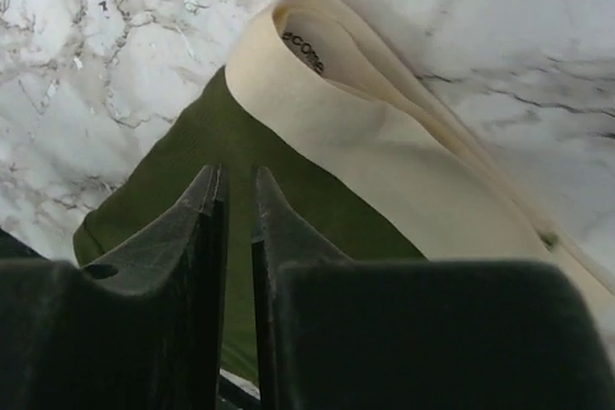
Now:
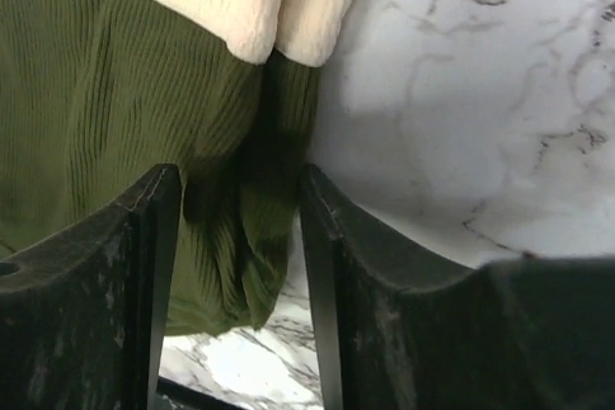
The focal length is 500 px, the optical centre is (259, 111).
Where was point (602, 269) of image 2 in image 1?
on the gripper
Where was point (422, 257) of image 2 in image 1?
on the gripper
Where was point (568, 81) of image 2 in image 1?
out of view
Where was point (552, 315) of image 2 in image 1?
on the gripper
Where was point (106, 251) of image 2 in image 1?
on the gripper
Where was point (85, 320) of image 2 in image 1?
on the gripper
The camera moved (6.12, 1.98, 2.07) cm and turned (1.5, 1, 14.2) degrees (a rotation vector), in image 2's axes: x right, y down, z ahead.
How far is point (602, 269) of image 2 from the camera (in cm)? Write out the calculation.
In image 1: it moves with the camera, so can't triangulate
Depth ≈ 3.2 cm
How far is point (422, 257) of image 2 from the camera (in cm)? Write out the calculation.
In image 1: it moves with the camera, so can't triangulate
Depth ≈ 7.8 cm
